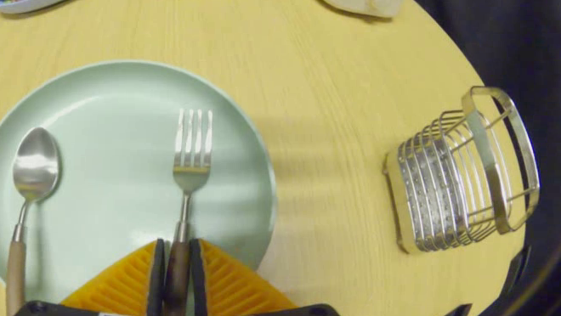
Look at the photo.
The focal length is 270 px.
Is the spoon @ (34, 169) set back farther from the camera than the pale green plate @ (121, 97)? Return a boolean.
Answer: false
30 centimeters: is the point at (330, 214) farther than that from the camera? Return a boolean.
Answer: false
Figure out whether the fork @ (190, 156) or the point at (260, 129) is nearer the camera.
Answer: the fork @ (190, 156)
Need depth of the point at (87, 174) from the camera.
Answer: 14.8 centimeters
